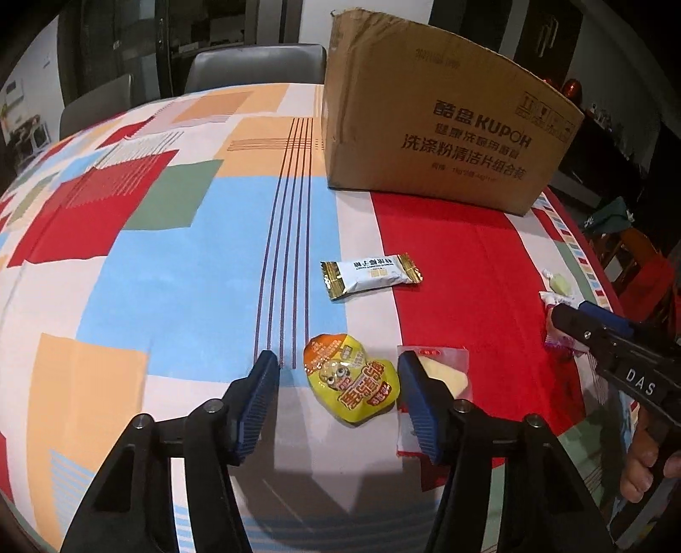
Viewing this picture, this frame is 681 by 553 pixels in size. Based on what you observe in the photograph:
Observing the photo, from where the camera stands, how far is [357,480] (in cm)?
9.7

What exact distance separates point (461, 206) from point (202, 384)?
0.838ft

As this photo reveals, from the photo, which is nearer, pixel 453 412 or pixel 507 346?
pixel 453 412

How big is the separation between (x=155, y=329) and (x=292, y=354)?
0.08 m

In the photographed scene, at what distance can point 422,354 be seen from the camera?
132mm

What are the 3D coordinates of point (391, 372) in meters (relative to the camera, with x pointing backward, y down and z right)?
(-0.115, 0.039, 0.025)

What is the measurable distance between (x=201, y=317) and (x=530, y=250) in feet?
0.94

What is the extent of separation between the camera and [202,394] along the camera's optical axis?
111mm

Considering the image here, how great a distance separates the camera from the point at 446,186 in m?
0.21

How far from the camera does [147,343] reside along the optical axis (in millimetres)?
119

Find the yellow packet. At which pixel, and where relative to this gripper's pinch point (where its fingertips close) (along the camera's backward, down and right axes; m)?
[353,389], offset (0.023, 0.009, 0.008)

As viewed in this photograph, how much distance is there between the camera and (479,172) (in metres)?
0.19

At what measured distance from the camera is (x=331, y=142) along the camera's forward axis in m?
0.18

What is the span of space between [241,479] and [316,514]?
38 mm

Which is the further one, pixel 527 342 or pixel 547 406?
pixel 527 342

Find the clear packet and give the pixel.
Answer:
[447,374]

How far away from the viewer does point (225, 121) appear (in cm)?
29.8

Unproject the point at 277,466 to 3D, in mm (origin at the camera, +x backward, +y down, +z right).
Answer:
(-97, 81, -27)

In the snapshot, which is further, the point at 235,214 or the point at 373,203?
the point at 373,203
